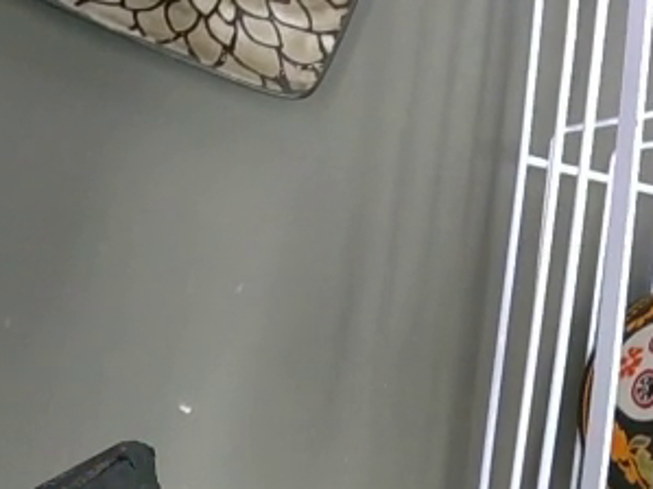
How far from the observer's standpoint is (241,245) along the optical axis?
329 millimetres

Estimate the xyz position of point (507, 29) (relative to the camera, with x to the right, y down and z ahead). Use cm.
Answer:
(7.8, -9.1, 37.4)

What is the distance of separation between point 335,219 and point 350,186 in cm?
1.5

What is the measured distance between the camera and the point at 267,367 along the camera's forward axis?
327mm

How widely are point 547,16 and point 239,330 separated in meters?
0.193

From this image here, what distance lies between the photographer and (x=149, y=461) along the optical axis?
0.146 meters

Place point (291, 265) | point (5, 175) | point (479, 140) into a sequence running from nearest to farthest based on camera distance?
point (5, 175)
point (291, 265)
point (479, 140)

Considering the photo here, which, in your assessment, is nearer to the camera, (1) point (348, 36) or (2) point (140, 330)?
(2) point (140, 330)

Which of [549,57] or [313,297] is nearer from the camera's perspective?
[313,297]

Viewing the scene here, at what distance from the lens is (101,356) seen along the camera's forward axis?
309mm

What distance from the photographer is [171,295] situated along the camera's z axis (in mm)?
319

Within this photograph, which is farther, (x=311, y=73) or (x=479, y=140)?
(x=479, y=140)

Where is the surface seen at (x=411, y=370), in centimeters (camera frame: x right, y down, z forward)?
(3.5, 5.2, 34.5)

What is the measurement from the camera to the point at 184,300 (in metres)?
0.320

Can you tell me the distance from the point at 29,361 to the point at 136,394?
0.038 m

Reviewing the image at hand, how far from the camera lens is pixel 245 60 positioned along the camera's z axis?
12.33 inches

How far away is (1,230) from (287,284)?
4.04 inches

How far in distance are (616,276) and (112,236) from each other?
0.577 feet

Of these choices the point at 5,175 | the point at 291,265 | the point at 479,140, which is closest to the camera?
the point at 5,175

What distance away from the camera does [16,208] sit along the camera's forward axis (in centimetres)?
30.6

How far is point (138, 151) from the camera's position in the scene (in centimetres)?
32.1

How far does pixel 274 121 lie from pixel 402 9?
0.073m

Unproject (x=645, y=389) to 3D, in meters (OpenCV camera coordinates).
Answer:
(0.119, 0.054, 0.307)
